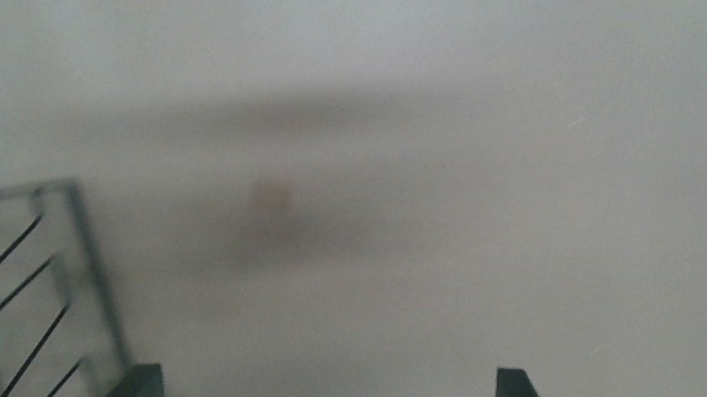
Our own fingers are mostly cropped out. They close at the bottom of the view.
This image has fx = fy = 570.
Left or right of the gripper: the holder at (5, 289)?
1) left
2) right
1
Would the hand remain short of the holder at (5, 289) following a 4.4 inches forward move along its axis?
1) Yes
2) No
1
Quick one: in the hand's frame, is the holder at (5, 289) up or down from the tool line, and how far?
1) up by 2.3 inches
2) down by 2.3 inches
2
